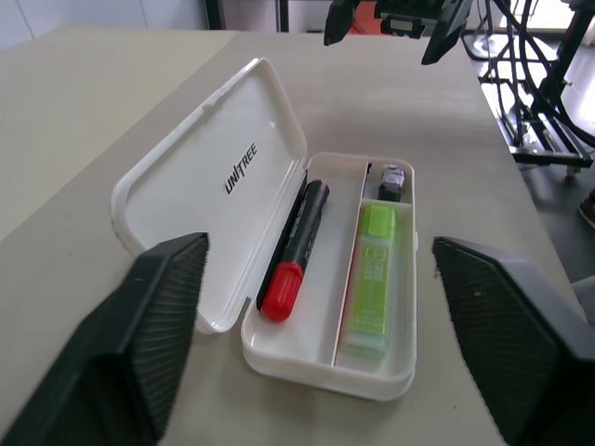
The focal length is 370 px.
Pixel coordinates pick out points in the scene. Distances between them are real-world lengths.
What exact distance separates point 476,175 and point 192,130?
0.254 m

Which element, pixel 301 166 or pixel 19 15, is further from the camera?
pixel 19 15

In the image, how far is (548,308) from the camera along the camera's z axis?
62mm

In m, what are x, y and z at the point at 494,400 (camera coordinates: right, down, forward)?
(0.039, 0.035, 0.072)

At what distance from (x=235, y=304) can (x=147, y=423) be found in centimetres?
13.3

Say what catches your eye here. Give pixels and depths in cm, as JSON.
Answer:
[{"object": "open case", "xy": [214, 177], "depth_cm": 20.5}]

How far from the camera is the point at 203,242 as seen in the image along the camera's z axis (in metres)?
0.100

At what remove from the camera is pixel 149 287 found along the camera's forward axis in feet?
0.224

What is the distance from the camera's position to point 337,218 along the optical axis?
28.0cm

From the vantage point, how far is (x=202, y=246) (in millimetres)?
99

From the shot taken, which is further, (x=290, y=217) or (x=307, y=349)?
(x=290, y=217)

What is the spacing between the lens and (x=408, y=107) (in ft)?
1.422

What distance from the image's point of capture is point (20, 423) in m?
0.051

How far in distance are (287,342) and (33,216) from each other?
0.838 ft

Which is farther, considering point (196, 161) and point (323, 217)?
point (323, 217)

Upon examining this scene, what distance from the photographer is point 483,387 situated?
0.075m

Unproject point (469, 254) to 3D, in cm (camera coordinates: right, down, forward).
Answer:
(4.0, 0.7, 8.4)

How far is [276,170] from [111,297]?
21.2 cm
